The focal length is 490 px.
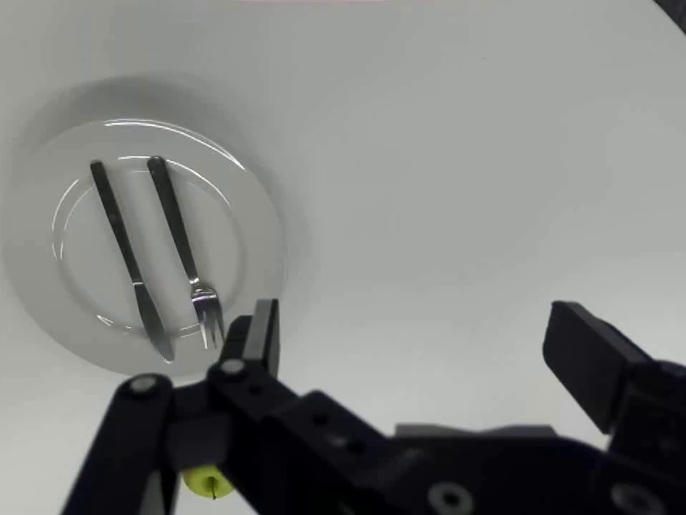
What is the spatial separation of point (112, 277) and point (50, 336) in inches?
3.34

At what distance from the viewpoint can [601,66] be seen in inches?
17.40

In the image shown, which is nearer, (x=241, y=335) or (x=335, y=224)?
(x=241, y=335)

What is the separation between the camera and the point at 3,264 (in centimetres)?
42.9

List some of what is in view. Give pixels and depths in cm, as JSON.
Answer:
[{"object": "plate", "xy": [32, 236], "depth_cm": 42.8}, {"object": "knife", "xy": [116, 222], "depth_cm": 42.6}, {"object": "fork", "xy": [172, 214], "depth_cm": 43.0}]

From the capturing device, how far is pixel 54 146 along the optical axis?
0.401 metres

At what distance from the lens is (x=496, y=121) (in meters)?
0.450

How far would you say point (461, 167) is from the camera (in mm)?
461

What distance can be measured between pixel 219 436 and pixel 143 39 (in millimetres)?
385

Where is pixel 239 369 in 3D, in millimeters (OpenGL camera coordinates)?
(-24, -26, -111)

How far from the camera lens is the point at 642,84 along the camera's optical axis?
45.2 cm

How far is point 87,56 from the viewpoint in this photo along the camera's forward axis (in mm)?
392

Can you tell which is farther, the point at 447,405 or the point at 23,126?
the point at 447,405

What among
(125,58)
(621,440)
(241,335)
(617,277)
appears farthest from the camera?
(617,277)

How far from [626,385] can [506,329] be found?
0.428 meters

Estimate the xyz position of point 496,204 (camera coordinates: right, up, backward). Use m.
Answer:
(0.146, 0.051, -0.479)

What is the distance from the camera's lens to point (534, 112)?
45.0 cm

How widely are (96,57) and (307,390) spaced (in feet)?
1.249
